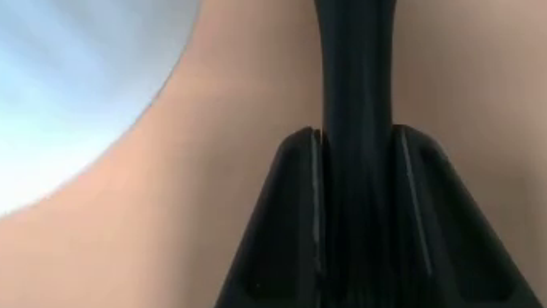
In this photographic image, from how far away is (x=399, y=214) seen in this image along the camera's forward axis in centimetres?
11.1

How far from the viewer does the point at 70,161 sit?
0.601ft

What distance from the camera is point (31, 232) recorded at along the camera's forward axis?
189 mm

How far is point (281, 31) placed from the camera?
20.1 cm

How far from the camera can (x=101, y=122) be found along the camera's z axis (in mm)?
178

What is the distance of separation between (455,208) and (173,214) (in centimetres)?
10.9

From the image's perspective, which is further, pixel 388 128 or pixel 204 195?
pixel 204 195

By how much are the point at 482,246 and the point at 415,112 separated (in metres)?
0.098

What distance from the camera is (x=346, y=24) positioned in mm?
127

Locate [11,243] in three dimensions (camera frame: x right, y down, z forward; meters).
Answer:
(-0.091, 0.031, 0.189)

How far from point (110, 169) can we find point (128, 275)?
0.127 ft

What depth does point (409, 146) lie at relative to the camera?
0.117 meters

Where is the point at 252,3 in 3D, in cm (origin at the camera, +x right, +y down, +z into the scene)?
(-0.8, -5.9, 20.7)

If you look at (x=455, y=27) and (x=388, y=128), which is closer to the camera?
(x=388, y=128)

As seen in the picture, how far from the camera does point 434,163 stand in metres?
0.111

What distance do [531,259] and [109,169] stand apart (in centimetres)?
14.7

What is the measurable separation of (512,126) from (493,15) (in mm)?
47

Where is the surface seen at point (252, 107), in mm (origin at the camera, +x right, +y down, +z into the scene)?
(-7, -17, 192)

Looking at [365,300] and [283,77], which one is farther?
[283,77]

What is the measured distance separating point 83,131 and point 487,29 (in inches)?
5.85

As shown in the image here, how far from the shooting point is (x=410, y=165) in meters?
0.110
